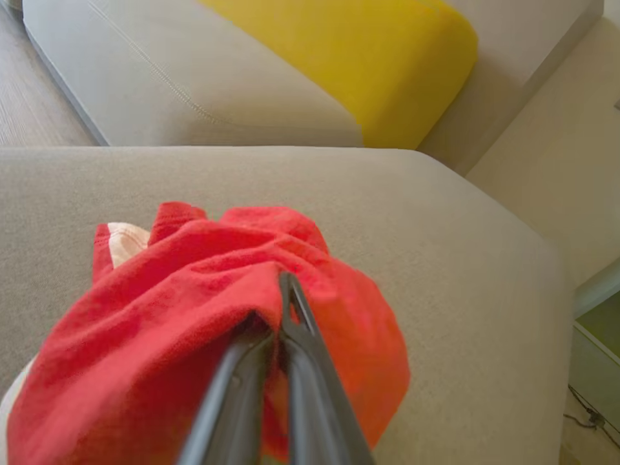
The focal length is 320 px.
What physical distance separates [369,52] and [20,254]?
922mm

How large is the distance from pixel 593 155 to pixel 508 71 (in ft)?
1.34

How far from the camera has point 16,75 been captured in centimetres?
90.6

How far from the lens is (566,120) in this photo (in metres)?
1.11

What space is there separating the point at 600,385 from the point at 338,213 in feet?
3.81

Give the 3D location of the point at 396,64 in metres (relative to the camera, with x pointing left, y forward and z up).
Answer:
(-0.219, 0.843, 0.430)

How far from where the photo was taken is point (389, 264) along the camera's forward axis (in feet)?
1.18

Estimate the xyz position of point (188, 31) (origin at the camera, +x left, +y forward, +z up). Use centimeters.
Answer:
(29.5, 74.1, 48.9)

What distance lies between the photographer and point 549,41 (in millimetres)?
909

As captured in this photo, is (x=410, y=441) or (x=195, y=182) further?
(x=195, y=182)

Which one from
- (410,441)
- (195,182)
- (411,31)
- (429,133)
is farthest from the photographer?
(429,133)

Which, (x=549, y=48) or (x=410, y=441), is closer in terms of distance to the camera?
(x=410, y=441)

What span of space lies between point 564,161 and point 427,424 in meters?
1.23

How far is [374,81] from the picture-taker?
2.875 ft

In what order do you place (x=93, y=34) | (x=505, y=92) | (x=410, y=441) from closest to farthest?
(x=410, y=441), (x=93, y=34), (x=505, y=92)

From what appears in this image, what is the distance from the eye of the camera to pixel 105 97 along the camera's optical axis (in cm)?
66.5

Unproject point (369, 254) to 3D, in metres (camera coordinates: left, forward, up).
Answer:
(-0.063, 0.358, -0.024)

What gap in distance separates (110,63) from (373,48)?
652mm

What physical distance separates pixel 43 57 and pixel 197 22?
21.90 inches

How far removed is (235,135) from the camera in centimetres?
54.6

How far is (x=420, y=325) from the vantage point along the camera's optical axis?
306mm

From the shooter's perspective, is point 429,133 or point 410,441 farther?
point 429,133

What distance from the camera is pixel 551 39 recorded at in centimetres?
90.6
